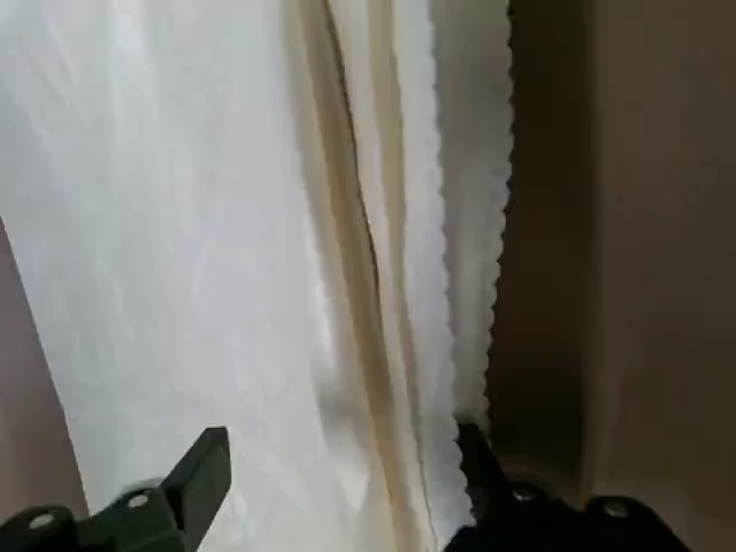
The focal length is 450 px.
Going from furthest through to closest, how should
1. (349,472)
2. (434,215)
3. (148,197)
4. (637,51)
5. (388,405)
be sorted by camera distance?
(148,197), (349,472), (388,405), (434,215), (637,51)

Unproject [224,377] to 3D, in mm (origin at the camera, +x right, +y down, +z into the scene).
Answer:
(-73, 50, 223)

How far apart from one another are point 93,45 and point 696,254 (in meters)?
0.263

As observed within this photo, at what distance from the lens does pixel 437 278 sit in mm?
135

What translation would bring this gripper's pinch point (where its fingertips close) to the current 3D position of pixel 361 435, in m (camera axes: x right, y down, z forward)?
(0.005, 0.008, 0.020)

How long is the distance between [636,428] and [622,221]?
5.5 centimetres

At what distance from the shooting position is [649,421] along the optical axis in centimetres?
11.4

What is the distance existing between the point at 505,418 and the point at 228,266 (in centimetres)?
13.2

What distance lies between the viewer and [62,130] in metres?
0.245

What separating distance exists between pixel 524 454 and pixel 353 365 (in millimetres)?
67

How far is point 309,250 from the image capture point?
17.0cm

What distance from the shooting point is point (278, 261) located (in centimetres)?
18.1

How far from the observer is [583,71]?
0.105 meters

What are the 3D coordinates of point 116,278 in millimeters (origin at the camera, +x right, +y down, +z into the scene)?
(-147, 1, 258)

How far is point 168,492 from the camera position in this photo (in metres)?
0.107

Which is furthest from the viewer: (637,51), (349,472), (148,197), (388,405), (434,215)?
(148,197)

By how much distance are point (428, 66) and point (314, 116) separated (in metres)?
0.048

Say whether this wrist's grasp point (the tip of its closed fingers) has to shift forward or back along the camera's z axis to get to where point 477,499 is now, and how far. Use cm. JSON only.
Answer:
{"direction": "back", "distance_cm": 4.6}

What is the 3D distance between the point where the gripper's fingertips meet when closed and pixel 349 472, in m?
0.041

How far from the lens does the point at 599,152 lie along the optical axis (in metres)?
0.107

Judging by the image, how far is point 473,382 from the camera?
0.460 feet

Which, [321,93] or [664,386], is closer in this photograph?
[664,386]

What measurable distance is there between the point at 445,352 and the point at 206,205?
0.413 feet

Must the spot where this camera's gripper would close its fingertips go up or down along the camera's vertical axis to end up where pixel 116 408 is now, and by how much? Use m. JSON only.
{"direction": "down", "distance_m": 0.032}

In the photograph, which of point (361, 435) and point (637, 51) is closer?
point (637, 51)

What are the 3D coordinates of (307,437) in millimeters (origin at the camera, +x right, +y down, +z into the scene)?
(-27, 71, 197)

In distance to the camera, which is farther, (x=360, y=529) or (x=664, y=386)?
(x=360, y=529)
